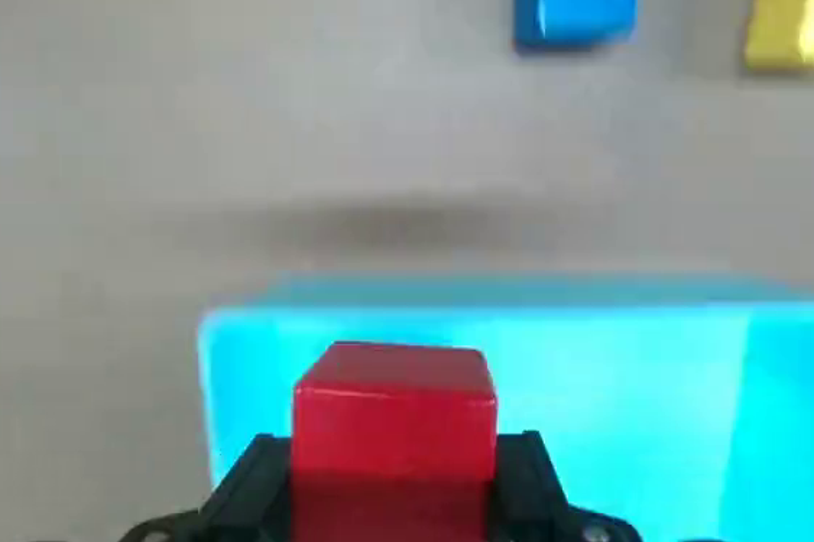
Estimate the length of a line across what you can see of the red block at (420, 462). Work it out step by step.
Physical size ≈ 4.3 cm
Opposite edges: (291, 456), (494, 467)
Apparent size = sqrt((494 - 291)^2 + (467 - 456)^2) = 203 px
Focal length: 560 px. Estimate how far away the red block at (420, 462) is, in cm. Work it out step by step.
Distance = focal length * physical size / apparent size = 560 * 4.3 / 203 = 11.9 cm
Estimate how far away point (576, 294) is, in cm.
29.6
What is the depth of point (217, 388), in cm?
25.1
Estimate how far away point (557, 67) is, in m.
0.314
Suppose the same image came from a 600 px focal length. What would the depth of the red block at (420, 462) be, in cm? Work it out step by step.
Distance = focal length * physical size / apparent size = 600 * 4.3 / 203 = 12.7 cm
